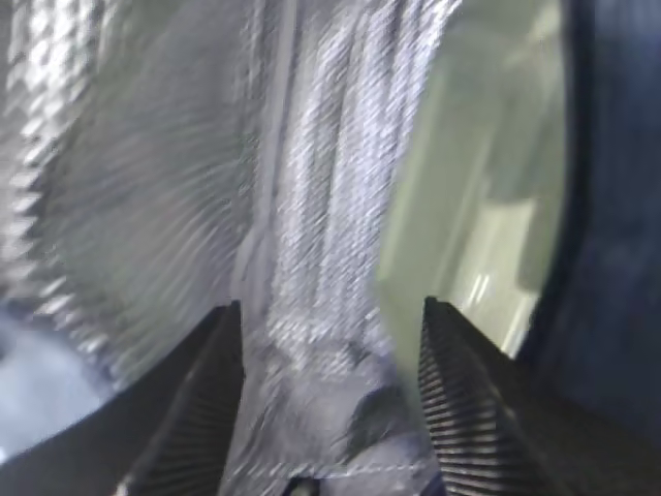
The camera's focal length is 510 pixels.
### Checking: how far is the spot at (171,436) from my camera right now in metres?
The camera is 0.071 m from the spot at (171,436).

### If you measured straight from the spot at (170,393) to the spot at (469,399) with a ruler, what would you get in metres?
I get 0.049 m.

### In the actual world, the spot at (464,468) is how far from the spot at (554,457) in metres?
0.030 m or so.

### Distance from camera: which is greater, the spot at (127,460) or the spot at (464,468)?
The spot at (464,468) is deeper.

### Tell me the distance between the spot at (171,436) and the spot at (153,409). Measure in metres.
The distance is about 0.006 m.

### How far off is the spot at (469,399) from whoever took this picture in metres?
Roughly 0.085 m.

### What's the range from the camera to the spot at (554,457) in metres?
Around 0.062 m.

